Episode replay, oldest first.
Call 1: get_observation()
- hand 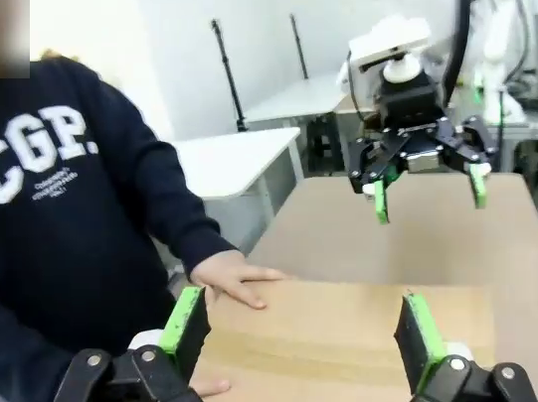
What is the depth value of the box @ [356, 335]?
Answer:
about 36.2cm
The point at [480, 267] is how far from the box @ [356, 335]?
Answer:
about 29.0cm
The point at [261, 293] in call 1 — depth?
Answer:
about 46.8cm
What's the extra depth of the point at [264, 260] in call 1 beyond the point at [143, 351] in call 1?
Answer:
about 60.3cm
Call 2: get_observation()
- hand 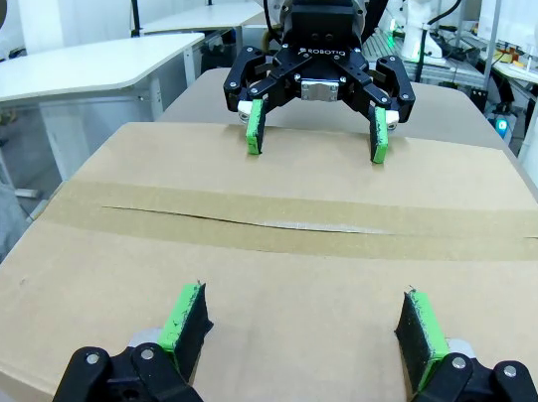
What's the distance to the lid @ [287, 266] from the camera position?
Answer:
about 16.8cm
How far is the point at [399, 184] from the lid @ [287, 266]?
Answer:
about 9.9cm
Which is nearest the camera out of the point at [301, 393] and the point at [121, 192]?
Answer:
the point at [301, 393]
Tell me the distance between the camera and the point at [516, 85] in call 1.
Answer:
about 160.6cm
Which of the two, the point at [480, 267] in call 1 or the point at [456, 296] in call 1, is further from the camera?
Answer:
the point at [480, 267] in call 1
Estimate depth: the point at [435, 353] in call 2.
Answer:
about 9.2cm
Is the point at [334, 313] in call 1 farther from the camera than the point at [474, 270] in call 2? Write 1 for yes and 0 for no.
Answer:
1
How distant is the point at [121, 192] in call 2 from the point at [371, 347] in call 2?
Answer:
about 17.6cm
